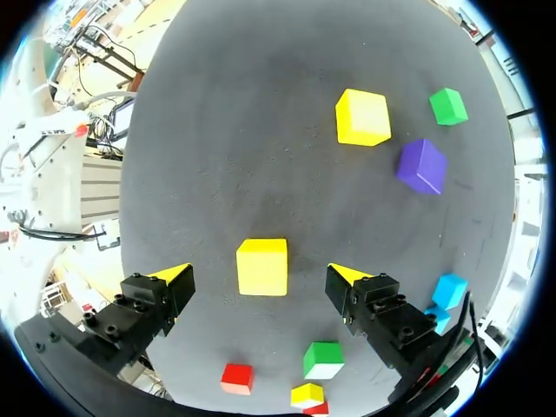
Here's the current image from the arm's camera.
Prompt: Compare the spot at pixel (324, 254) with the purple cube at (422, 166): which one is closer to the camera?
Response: purple cube at (422, 166)

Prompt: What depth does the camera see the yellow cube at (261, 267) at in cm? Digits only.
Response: 9.9

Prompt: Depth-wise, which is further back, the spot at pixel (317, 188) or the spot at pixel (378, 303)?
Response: spot at pixel (317, 188)

